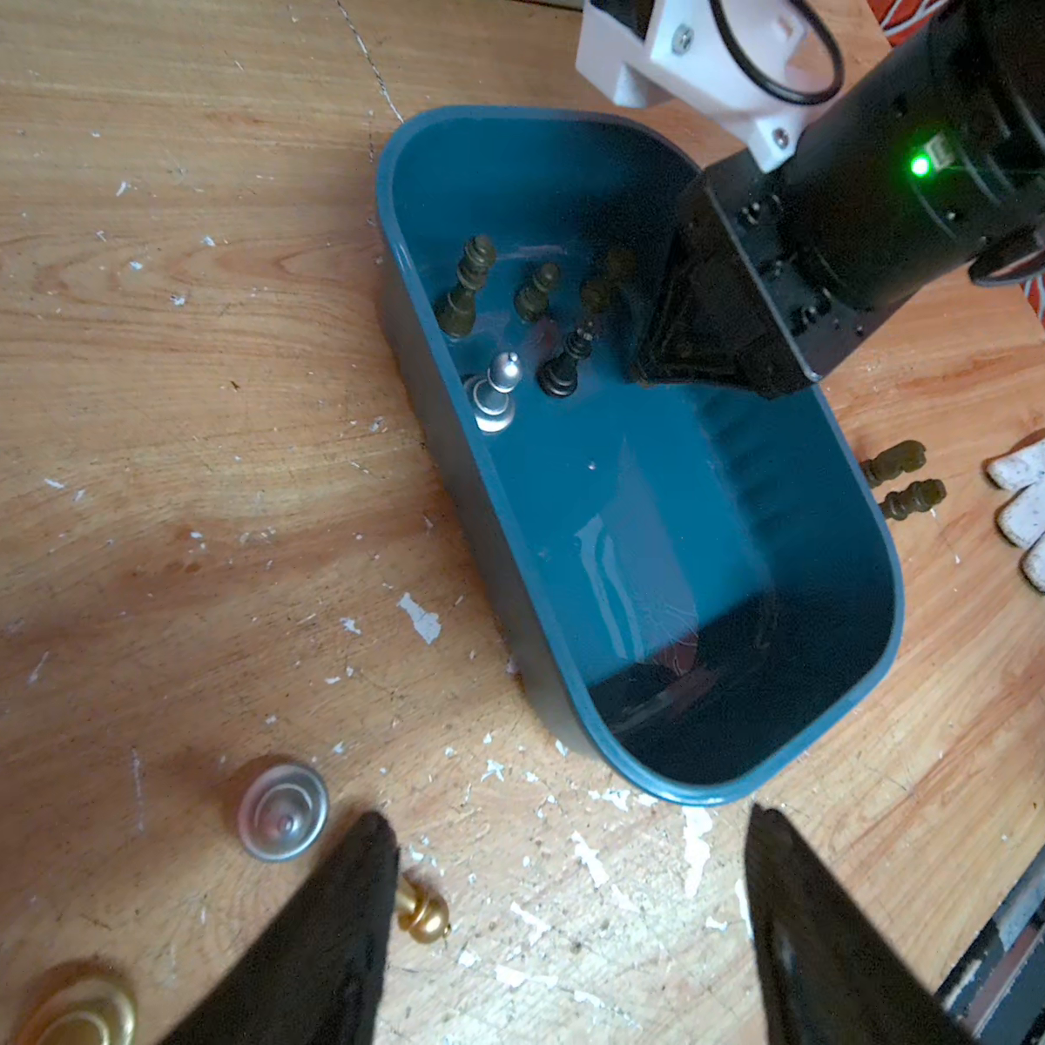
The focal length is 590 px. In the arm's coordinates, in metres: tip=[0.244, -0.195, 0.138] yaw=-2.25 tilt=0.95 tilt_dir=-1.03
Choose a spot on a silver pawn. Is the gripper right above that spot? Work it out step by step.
Silver pawn: pixel (492, 386)
Spot straight below the gripper: (404, 801)
Gap right in the image ≈ 0.013 m
Gap up in the image ≈ 0.139 m
Image right, in the arm's axes = (cos(yaw), sin(yaw)) = (cos(-2.25), sin(-2.25)) = (-0.628, -0.778)
Image up, in the arm's axes = (-sin(yaw), cos(yaw)) = (0.778, -0.628)
Move = gap right × image right + gap up × image up = 0.013 × (-0.628, -0.778) + 0.139 × (0.778, -0.628) = (0.100, -0.097) m
New position = tip + move = (0.244, -0.195) + (0.100, -0.097) = (0.344, -0.292) m
Length of the move = √(0.100² + (-0.097)²) = 0.139 m
Lined up (within 0.02 m)? 0.139 ≥ 0.02, so no
